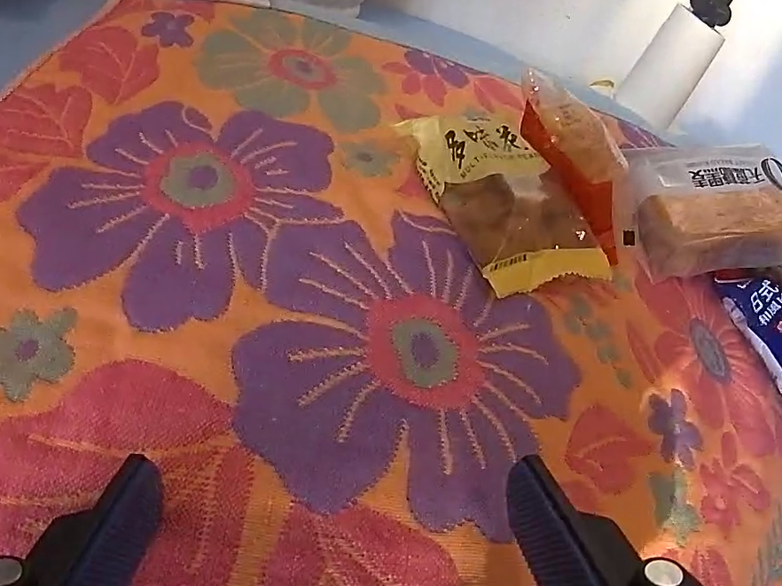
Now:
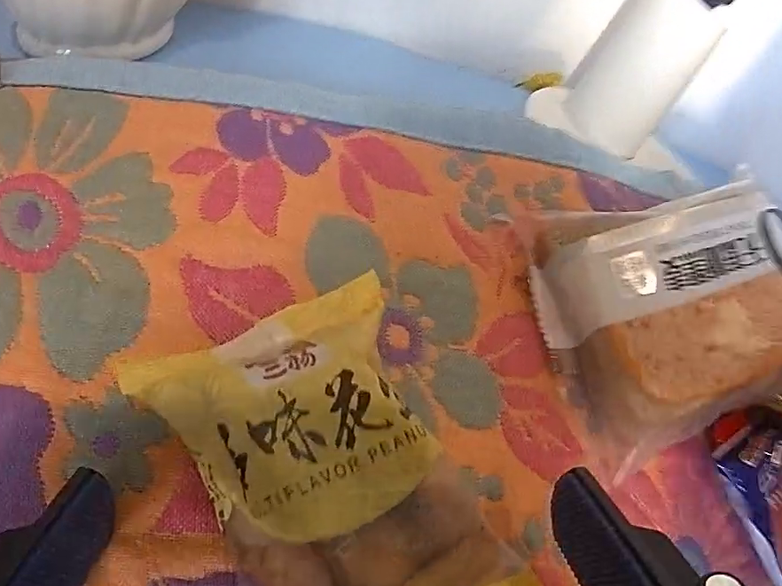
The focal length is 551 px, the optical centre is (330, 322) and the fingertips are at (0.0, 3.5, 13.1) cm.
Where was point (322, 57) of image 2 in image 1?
[454, 41]
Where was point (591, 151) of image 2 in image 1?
[636, 117]
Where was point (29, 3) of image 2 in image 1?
out of view
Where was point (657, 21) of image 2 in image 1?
[674, 37]
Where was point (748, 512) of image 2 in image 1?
[749, 325]
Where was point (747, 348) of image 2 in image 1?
[747, 219]
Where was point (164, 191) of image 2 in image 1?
[379, 75]
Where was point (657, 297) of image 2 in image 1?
[687, 188]
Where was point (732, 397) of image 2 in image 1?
[735, 245]
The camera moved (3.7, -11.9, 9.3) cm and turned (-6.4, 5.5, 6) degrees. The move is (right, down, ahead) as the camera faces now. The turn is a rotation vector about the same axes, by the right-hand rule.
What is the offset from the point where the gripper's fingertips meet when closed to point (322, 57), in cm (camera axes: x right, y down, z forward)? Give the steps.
In image 1: (454, 41)
Lens distortion: too large to triangulate
Depth by eye: about 25.3 cm
Right of the camera: about -0.4 cm
Down from the camera: about -13.3 cm
From the fingertips = (right, down, depth) - fingertips = (-0.4, -13.3, 25.3) - (0.0, 3.5, 13.1) = (-0.4, -16.8, 12.2) cm
If I closed now, would that point be between the fingertips? no
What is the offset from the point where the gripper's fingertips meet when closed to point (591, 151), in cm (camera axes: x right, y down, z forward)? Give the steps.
In image 1: (636, 117)
Lens distortion: too large to triangulate
Depth by eye: about 22.5 cm
Right of the camera: about 12.1 cm
Down from the camera: about -7.9 cm
From the fingertips = (right, down, depth) - fingertips = (12.1, -7.9, 22.5) - (0.0, 3.5, 13.1) = (12.1, -11.4, 9.4) cm
If I closed now, would that point be between the fingertips? no
